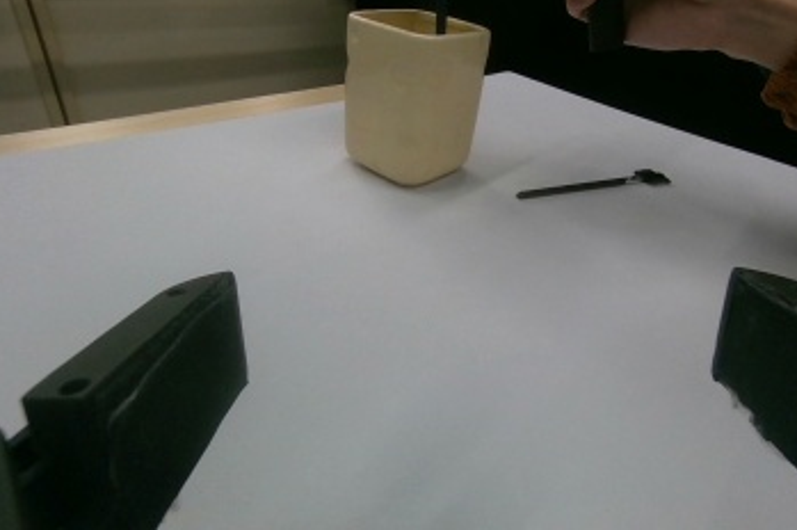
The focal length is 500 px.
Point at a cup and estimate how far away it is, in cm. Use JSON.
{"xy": [414, 74], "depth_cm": 32.2}
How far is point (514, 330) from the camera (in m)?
0.26
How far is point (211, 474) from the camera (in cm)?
17.5
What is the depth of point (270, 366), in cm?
21.9
